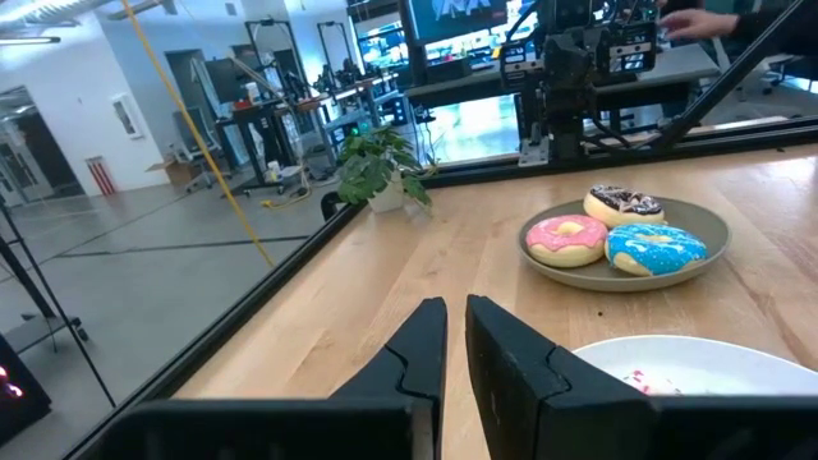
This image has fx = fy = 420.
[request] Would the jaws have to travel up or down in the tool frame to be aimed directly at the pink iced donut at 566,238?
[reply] Go down.
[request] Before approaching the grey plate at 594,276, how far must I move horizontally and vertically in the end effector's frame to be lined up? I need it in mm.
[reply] It's 164 mm to the right and 118 mm down in the gripper's frame.
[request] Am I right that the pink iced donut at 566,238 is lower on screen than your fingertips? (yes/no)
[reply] No.
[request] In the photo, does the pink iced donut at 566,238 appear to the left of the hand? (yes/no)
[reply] No.
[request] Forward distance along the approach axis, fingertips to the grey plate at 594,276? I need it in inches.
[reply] 10.3 in ahead.
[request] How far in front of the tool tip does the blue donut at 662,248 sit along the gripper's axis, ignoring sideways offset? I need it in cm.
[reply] Approx. 23.9 cm.
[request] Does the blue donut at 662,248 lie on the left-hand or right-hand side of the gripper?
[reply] For the blue donut at 662,248, it's right.
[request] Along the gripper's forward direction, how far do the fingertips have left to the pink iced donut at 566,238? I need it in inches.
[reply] I'd say 11.8 in.
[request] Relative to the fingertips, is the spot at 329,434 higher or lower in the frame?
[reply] The spot at 329,434 is lower in the frame.
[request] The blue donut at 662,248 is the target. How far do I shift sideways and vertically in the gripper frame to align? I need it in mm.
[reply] The in-plane displacement from the gripper axis to the blue donut at 662,248 amounts to 208 mm to the right and 79 mm down.
